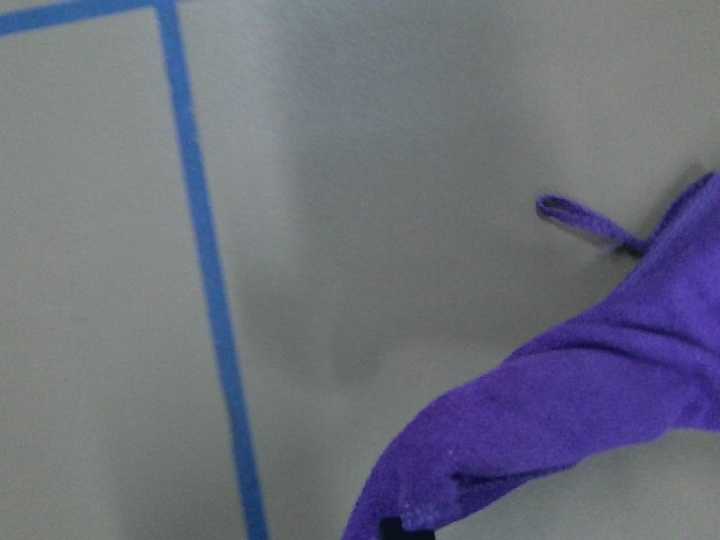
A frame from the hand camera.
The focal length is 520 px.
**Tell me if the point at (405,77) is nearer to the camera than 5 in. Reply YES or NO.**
NO

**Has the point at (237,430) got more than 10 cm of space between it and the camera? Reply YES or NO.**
YES

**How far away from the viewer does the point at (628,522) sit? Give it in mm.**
225 mm

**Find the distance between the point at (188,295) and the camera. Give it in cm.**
23.4 cm

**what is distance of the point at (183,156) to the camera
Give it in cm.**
23.5 cm

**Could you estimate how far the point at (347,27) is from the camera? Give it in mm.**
232 mm

